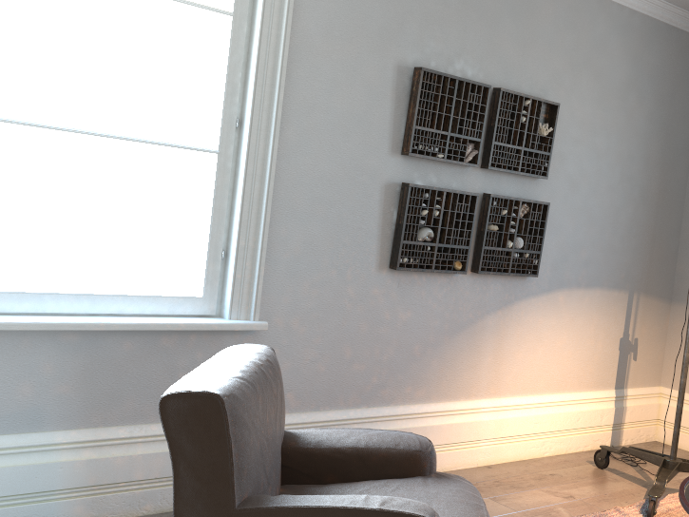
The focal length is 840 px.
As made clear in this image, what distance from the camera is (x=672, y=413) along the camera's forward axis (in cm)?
539

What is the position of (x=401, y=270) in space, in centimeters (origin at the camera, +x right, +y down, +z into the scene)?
(27, 6, 399)

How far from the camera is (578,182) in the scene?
15.7 ft

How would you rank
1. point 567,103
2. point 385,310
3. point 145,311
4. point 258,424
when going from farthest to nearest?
point 567,103 → point 385,310 → point 145,311 → point 258,424

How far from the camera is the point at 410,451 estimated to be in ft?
9.10

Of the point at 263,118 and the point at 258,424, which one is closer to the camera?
the point at 258,424

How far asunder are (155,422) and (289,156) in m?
1.22

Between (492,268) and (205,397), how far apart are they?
97.5 inches

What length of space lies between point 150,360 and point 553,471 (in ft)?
7.72

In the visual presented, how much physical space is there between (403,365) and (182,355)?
1185 mm

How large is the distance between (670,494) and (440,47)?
251 cm

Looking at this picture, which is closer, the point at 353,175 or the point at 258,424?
the point at 258,424

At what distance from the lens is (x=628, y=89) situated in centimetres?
495

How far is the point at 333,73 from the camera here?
370 centimetres

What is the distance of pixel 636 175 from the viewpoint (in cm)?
509

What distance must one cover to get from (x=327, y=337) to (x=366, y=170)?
2.58 feet

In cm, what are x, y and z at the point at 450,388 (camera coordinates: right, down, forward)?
(55, 67, 435)

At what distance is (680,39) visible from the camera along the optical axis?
17.1 ft

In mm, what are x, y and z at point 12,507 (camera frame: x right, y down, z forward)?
(-1175, 885, 3067)

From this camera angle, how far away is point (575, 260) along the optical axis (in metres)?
4.84

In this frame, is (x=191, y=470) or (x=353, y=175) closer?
(x=191, y=470)

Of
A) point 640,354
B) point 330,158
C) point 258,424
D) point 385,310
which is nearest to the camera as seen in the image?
point 258,424

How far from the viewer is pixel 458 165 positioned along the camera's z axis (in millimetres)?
4206
